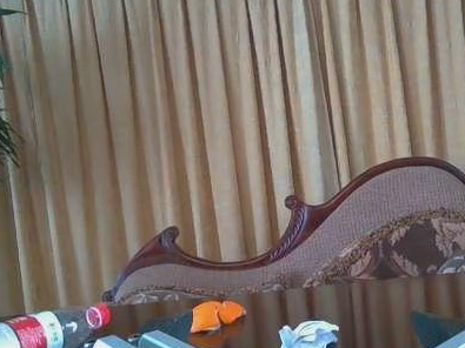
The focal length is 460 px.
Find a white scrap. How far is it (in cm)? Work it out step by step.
Pixel: (305, 339)
Endpoints: (280, 340), (338, 337)
Size in pixels = √((338 − 280)² + (340 − 337)²) = 58 px
Physical size ≈ 6.9 cm
Depth = focal length × physical size ÷ size in pixels = 460 × 6.9 ÷ 58 = 54.7 cm
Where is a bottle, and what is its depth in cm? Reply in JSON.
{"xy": [18, 343], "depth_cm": 53.4}
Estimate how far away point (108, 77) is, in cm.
259.0
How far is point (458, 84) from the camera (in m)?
2.49
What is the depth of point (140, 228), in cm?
263.2
